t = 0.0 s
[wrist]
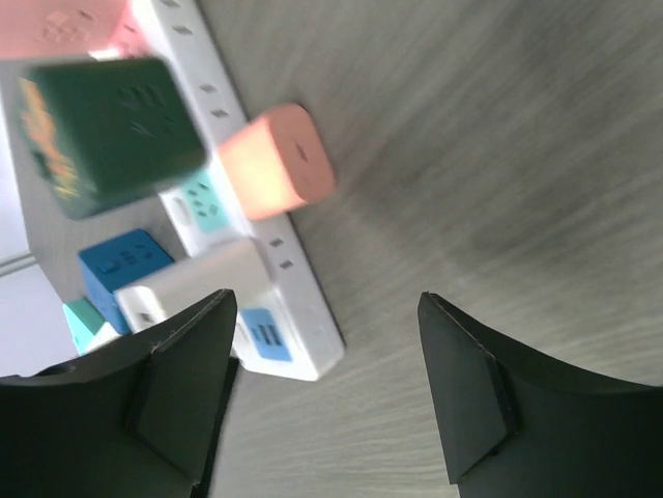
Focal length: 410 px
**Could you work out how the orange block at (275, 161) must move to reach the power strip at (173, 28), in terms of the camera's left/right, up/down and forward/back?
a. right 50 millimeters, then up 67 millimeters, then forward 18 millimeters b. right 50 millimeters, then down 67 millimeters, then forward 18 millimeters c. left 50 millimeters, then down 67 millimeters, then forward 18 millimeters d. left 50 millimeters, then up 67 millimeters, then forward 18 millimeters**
d.

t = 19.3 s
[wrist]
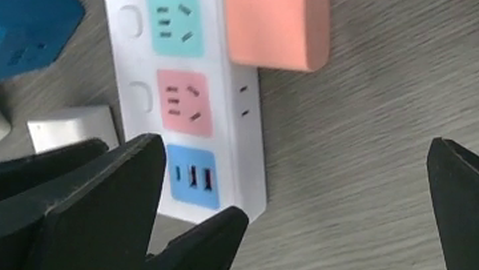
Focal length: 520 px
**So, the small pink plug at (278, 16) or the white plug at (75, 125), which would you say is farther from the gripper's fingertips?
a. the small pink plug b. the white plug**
b.

